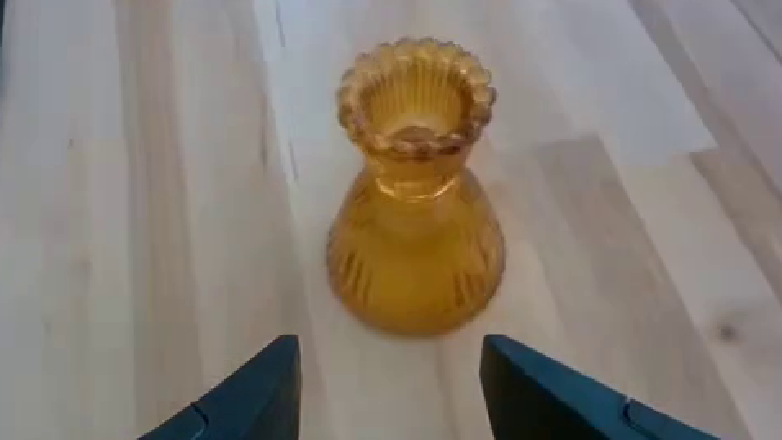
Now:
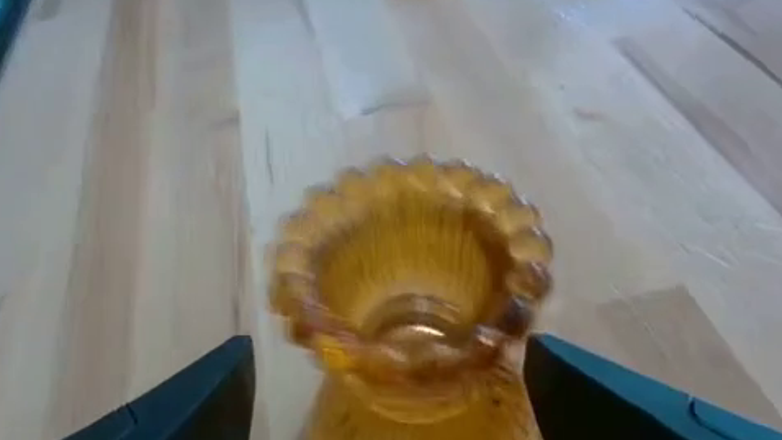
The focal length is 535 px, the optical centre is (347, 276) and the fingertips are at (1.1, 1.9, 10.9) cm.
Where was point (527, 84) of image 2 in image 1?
out of view
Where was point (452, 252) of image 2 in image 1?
[440, 95]
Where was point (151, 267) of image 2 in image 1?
[191, 115]
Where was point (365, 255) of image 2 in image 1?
[390, 95]
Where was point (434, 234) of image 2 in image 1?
[430, 84]
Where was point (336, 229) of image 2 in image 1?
[373, 78]
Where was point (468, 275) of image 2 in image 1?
[448, 109]
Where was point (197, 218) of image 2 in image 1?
[224, 73]
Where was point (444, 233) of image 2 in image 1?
[436, 84]
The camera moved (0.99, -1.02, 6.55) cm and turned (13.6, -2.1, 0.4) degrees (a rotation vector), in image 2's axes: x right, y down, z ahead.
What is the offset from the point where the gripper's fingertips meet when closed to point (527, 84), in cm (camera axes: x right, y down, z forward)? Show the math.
Same point in image 1: out of view, so can't triangulate
Depth ≈ 24.0 cm
Right of the camera = (x - centre x) · depth / focal length = (527 - 347) · 24.0 / 535 = 8.1 cm
Down from the camera = (y - centre y) · depth / focal length = (84 - 276) · 24.0 / 535 = -8.6 cm
From the fingertips = (right, down, depth) - fingertips = (8.1, -8.6, 24.0) - (1.1, 1.9, 10.9) = (7.0, -10.5, 13.1) cm
Between the fingers? no
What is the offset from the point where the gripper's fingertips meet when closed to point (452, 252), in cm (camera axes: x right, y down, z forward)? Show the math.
Same point in image 1: (440, 95)
Lens distortion: small
Without the rotation = (440, 95) rotated by (-13.6, 2.1, -0.4) degrees = (455, 227)
Shift in y = 227 - 252 = -25 px
Pixels from centre = 227 - 276 = -49 px
Depth = (focal length · move down - pixels from centre · move ahead) / shift = (535 · (-1.02) - (-49) · 6.55) / (-25) = (-545.7 - (-320.95)) / (-25) = -224.75 / (-25) = 9.0 cm
Right of the camera = (x - centre x) · depth / focal length = (452 - 347) · 9.0 / 535 = 1.8 cm
Down from the camera = (y - centre y) · depth / focal length = (252 - 276) · 9.0 / 535 = -0.4 cm
From the fingertips = (right, down, depth) - fingertips = (1.8, -0.4, 9.0) - (1.1, 1.9, 10.9) = (0.7, -2.3, -1.9) cm
Between the fingers? no
